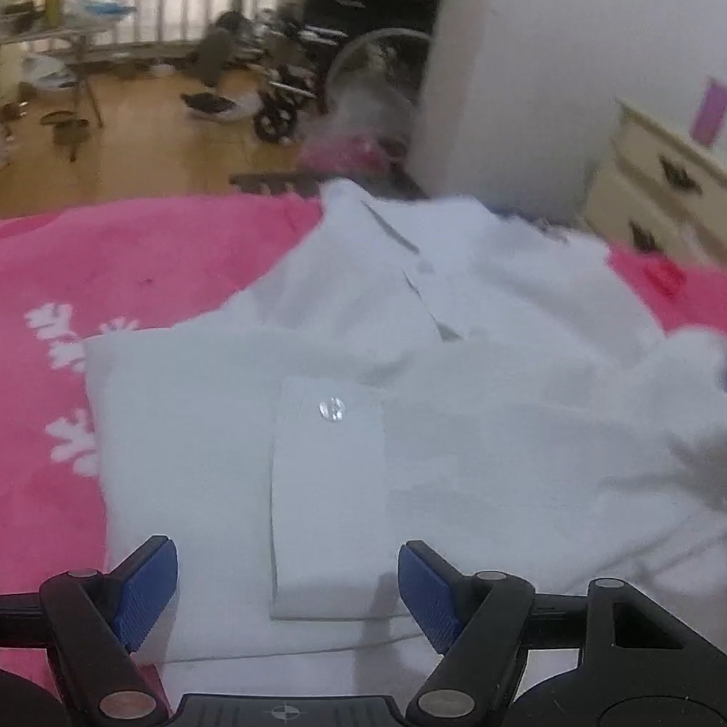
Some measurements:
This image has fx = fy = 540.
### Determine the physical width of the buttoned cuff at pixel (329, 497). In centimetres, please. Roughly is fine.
4cm

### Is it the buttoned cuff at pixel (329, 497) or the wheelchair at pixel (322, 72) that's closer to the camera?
the buttoned cuff

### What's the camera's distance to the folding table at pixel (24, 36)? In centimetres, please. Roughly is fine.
109cm

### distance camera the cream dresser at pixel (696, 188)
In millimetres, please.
787mm

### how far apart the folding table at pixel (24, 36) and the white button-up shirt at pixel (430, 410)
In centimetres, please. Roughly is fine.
161cm

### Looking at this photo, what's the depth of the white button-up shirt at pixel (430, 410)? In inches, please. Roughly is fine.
9in

